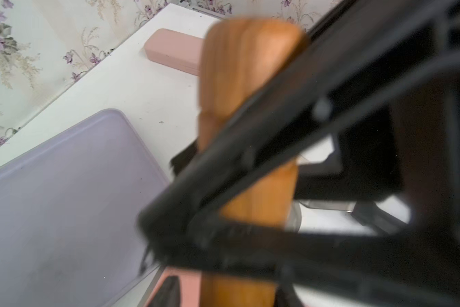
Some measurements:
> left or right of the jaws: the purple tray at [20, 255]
Hmm, left.
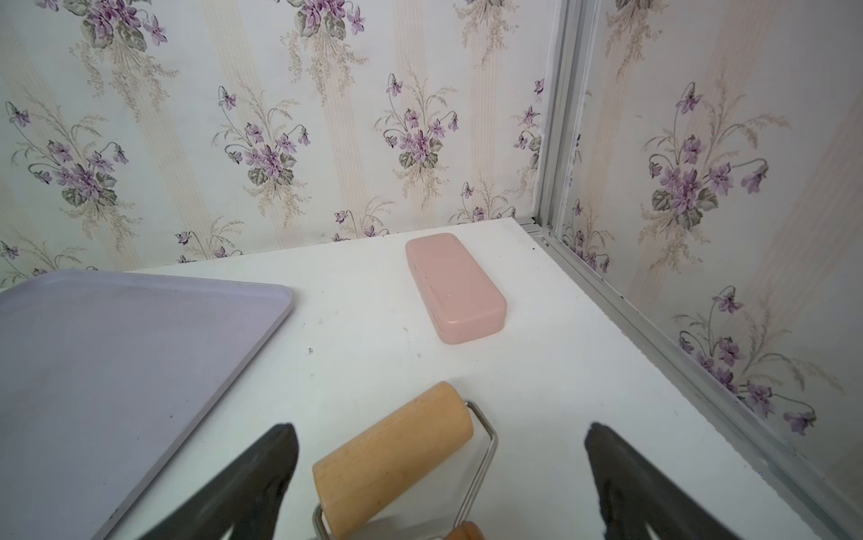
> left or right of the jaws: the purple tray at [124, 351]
Hmm, left.
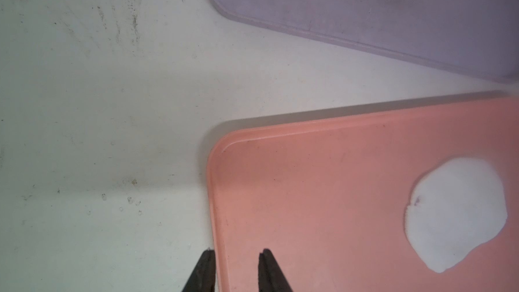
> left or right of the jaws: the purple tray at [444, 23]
Hmm, right.
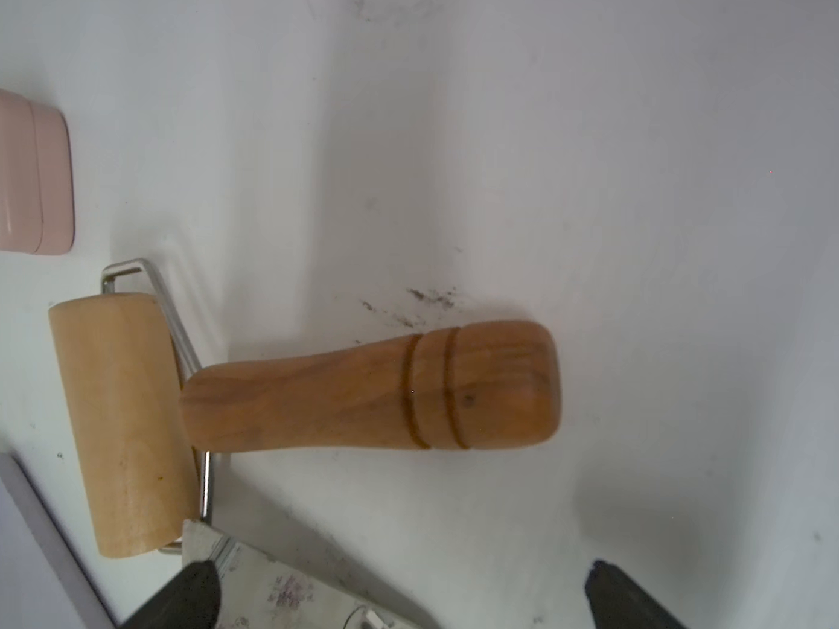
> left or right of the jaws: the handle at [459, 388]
Hmm, right.
